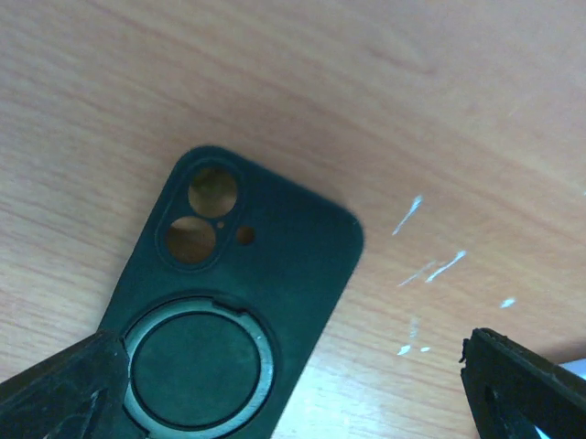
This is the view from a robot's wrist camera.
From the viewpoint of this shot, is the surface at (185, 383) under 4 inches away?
No.
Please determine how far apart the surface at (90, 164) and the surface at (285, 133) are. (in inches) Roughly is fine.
~3 inches.
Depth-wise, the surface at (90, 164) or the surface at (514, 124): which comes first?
The surface at (90, 164).
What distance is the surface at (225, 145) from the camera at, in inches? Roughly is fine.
~5 inches.
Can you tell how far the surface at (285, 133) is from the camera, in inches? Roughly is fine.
~5 inches.
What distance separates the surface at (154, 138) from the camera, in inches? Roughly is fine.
~5 inches.
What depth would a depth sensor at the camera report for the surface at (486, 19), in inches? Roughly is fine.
~6 inches.
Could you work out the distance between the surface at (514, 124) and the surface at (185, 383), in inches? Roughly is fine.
~7 inches.
